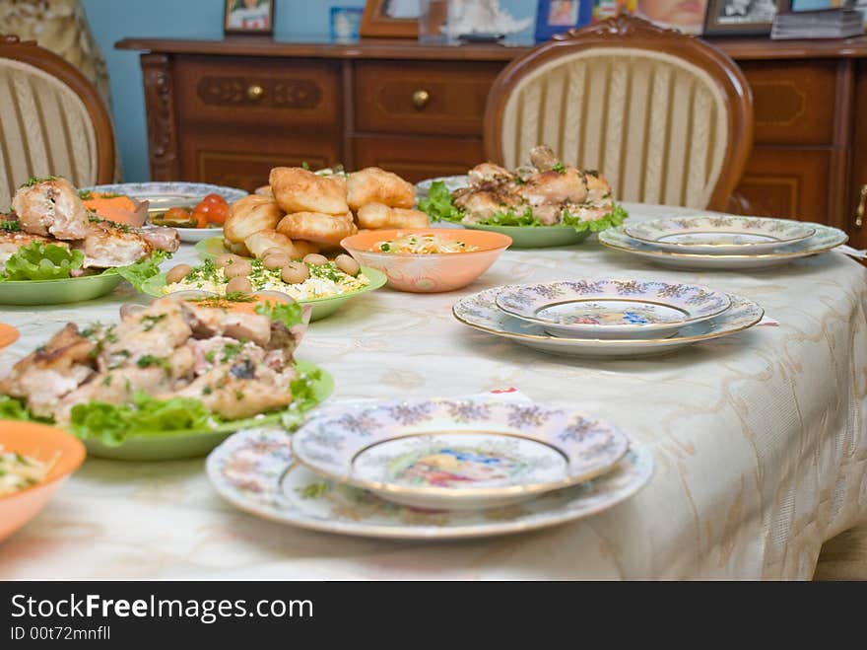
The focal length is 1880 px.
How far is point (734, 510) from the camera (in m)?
1.38
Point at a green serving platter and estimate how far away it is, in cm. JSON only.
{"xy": [196, 438], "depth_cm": 126.2}
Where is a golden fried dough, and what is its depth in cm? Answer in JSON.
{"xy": [307, 191], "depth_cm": 175.8}
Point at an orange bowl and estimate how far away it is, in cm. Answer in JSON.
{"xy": [429, 263], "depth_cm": 169.5}
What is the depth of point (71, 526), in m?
1.20
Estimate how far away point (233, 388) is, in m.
1.28
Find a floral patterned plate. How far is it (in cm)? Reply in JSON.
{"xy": [368, 515], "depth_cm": 118.7}
